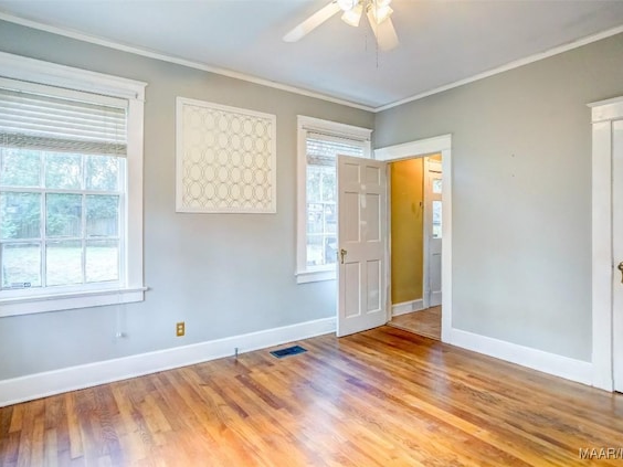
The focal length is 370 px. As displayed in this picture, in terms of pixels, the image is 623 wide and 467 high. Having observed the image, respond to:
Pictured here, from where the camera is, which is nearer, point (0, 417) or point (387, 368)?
point (0, 417)

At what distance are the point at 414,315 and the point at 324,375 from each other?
7.72 ft

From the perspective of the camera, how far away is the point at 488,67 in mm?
3447

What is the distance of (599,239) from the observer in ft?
9.43

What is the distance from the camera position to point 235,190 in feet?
11.5

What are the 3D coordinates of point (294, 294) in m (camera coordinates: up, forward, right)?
(-0.66, 3.96, -0.19)

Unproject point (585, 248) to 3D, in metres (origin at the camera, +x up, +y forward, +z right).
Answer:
(-0.12, 2.96, 2.15)

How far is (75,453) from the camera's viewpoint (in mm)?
1980

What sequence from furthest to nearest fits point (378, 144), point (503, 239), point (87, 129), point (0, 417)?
1. point (378, 144)
2. point (503, 239)
3. point (87, 129)
4. point (0, 417)

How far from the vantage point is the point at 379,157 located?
4.62 meters

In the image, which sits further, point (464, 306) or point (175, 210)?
point (464, 306)

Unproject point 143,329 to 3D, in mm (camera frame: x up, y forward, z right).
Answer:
(-811, 3021, -1423)

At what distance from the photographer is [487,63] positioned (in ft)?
11.0

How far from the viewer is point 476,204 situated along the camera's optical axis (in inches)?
145

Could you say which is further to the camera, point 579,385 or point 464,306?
point 464,306

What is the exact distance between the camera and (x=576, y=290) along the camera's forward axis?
9.92 feet

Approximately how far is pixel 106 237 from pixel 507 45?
3593 millimetres

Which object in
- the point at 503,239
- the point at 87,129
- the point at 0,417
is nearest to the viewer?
the point at 0,417

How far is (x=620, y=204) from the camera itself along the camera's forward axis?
279cm

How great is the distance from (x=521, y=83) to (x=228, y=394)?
3598 millimetres

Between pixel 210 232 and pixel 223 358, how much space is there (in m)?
1.19

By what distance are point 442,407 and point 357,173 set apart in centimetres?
253

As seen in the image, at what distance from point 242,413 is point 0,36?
10.0ft
